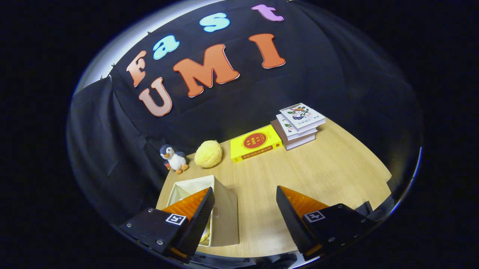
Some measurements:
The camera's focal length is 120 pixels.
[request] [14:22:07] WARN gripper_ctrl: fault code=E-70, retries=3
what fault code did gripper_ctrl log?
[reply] The logged fault code is E-70.
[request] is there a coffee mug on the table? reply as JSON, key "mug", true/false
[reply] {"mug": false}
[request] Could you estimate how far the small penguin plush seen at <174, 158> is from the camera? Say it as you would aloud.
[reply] sixty-six centimetres
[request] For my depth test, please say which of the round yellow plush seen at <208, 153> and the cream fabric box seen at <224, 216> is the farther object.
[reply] the round yellow plush
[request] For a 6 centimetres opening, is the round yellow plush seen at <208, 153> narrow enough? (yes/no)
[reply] no
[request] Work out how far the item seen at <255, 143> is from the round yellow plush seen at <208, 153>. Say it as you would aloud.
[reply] twenty-four centimetres
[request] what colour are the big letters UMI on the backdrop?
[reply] The UMI letters are orange.
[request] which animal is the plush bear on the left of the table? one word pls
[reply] Penguin
